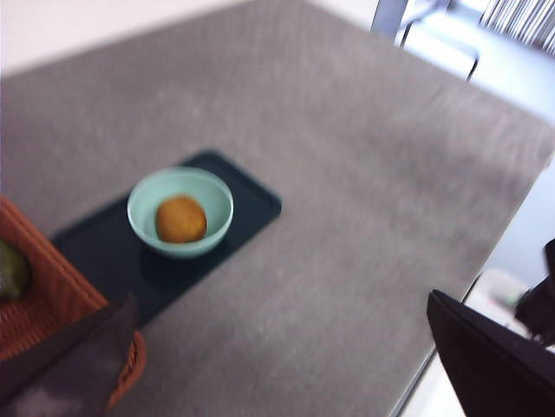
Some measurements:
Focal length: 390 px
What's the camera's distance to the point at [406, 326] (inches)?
18.8 in.

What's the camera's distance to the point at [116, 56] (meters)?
0.744 m.

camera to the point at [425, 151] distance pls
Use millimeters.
697 mm.

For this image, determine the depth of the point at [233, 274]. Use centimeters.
48.7 cm.

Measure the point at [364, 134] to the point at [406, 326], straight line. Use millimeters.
357 mm.

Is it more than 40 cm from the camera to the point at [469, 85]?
Yes.

